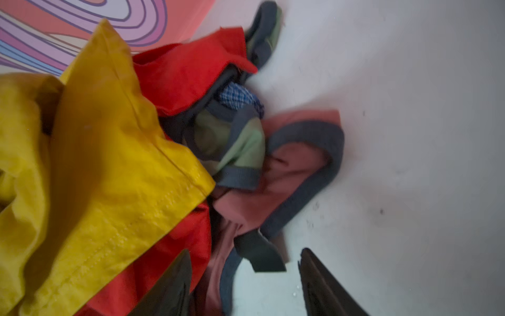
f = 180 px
For the pink-mauve cloth at [244, 207] to end up at the yellow garment at [130, 181], does it shift right or left? Left.
With the yellow garment at [130, 181] as the fixed target, is the red garment at [177, 70] moved down or up in the image? Down.
Which side of the red garment at [177, 70] are the gripper jaws on in the image, right or left? Right.
To get the pink-mauve cloth at [244, 207] to the red garment at [177, 70], which way does it have to go in the frame: down or up? Up.
